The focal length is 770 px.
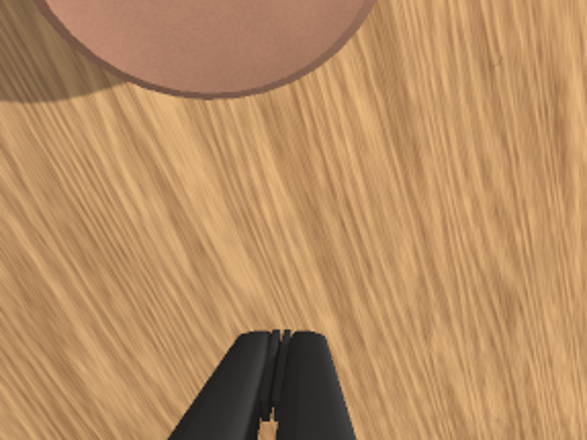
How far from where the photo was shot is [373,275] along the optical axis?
0.278m

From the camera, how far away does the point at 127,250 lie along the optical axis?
0.262 m

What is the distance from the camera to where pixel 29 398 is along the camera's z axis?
0.299 meters

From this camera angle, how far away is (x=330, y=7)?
179mm

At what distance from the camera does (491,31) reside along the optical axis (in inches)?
8.82

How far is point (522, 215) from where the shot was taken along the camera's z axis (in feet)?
0.879

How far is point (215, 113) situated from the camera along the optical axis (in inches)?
9.22

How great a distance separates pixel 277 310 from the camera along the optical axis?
11.19 inches
